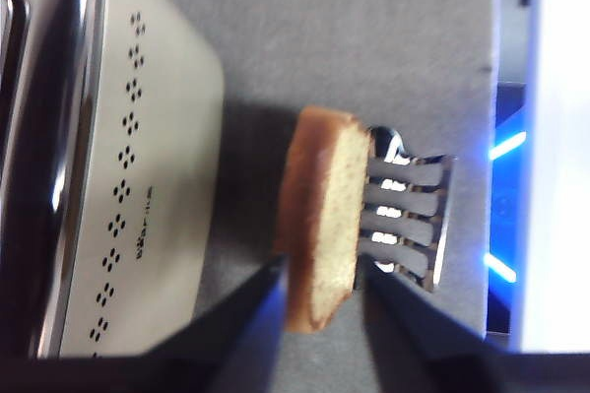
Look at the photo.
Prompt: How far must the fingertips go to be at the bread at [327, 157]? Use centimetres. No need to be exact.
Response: Distance from the claw tips to the bread at [327, 157] is estimated at 6 cm.

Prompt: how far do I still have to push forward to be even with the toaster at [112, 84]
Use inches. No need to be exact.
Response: Counting only the direction the gripper points, the toaster at [112, 84] is ahead of the jaw tips by 2 in.

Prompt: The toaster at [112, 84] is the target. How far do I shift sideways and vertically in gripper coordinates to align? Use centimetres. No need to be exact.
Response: The alignment correction needed for the toaster at [112, 84] in gripper coordinates is 8 cm to the left and 5 cm up.

